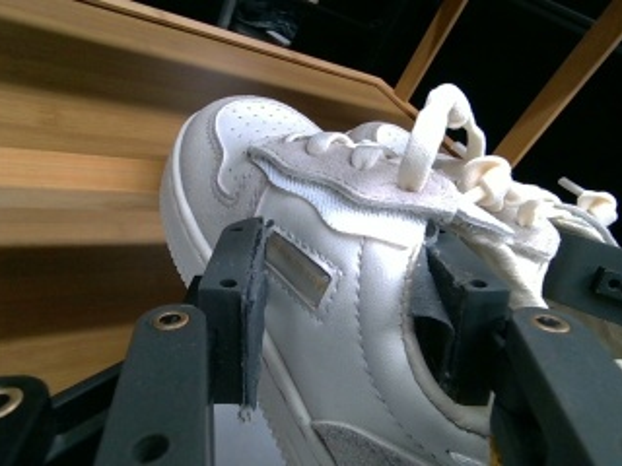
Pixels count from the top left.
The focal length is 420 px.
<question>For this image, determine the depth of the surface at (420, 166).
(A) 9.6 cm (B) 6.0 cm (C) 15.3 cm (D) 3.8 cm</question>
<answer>A</answer>
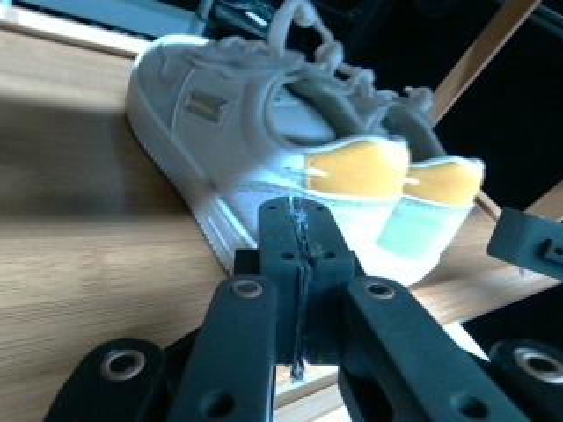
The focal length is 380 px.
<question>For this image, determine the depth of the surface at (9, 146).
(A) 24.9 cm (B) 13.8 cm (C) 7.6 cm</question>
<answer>B</answer>
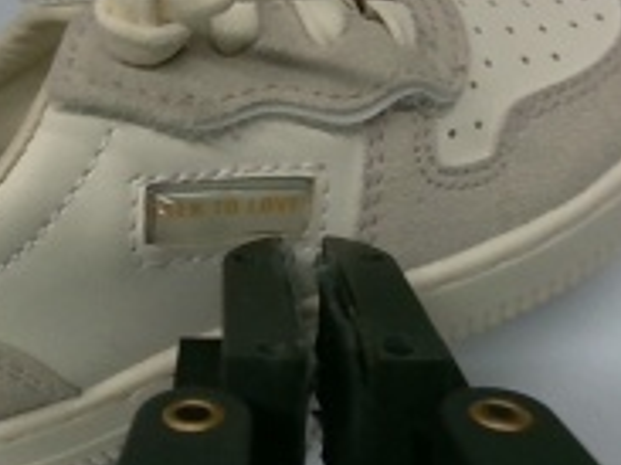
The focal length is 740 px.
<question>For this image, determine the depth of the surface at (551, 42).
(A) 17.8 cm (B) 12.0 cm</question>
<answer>B</answer>
